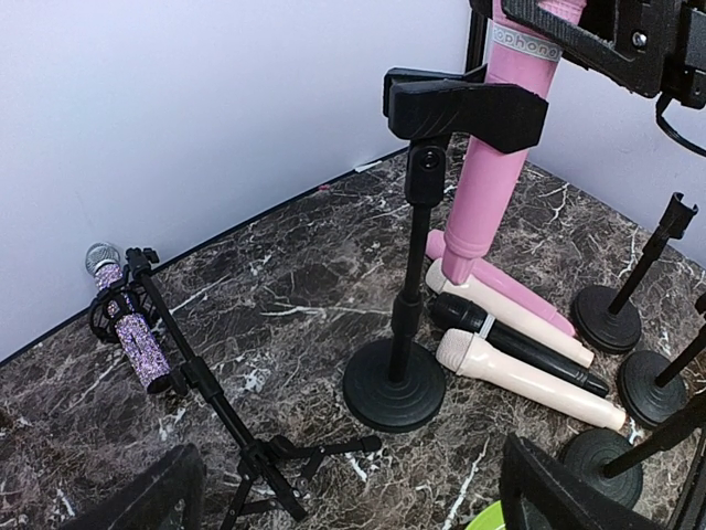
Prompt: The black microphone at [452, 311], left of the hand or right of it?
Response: Right, judging by the image.

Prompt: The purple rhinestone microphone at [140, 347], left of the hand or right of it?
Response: Left, judging by the image.

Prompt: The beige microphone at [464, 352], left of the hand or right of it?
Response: Right, judging by the image.

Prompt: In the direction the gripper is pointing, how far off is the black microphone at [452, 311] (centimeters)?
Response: Approx. 29.4 centimeters.

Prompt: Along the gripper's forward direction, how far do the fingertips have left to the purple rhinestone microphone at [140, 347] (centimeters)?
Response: 22.5 centimeters or so.

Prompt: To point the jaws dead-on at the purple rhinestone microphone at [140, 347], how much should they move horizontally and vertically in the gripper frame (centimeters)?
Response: Shift 21.8 centimeters left and 13.5 centimeters down.

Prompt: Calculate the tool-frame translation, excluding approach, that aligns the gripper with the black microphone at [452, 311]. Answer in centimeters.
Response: To center the black microphone at [452, 311] on the tool axis, the gripper moves 11.8 centimeters right and 12.7 centimeters down.

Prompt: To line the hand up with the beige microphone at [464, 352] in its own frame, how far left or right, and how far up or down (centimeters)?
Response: It's 12.0 centimeters right and 14.2 centimeters down in the gripper's frame.

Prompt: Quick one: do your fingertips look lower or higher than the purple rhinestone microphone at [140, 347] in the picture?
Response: The fingertips are lower in the picture.

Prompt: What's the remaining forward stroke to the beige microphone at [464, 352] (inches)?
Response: Estimated 9.3 inches.

